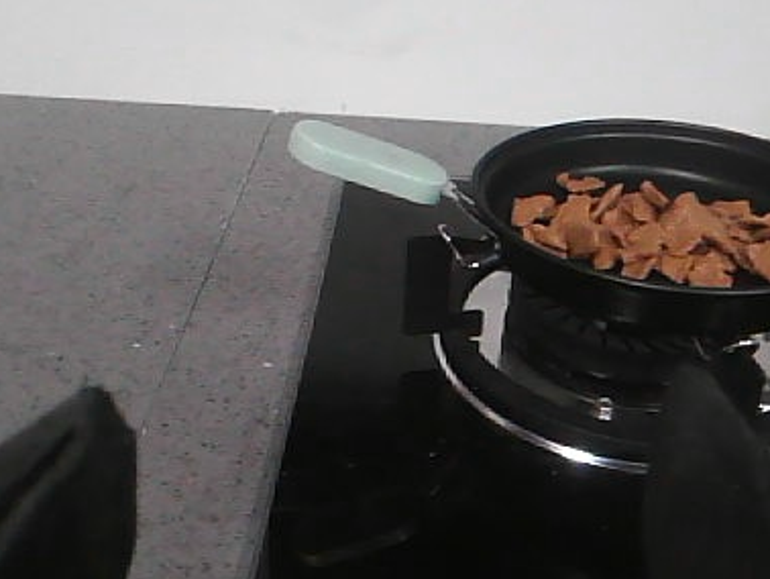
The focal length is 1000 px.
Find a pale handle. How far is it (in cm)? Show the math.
Position in the image: (328, 147)
Opposite edges: (290, 135), (444, 187)
Apparent span = sqrt((444 - 290)^2 + (187 - 135)^2) = 163 px
Physical span ≈ 6.4 cm
Distance = focal length * physical span / apparent span = 1000 * 6.4 / 163 = 39.3 cm
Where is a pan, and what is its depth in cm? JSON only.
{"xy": [709, 162], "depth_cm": 49.1}
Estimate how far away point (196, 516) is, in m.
0.376
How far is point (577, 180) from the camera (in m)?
0.484
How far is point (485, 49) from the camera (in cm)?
69.0
